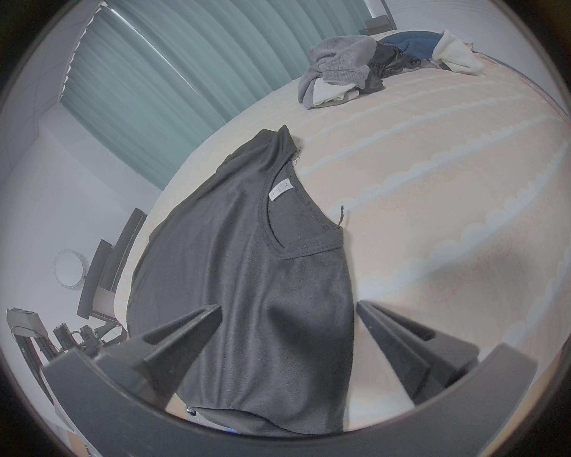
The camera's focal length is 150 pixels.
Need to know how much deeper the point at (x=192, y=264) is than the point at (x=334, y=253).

approx. 3.8 in

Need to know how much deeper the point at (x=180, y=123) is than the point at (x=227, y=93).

approx. 7.2 in

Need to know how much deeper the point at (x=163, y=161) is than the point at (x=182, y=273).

approx. 56.7 in

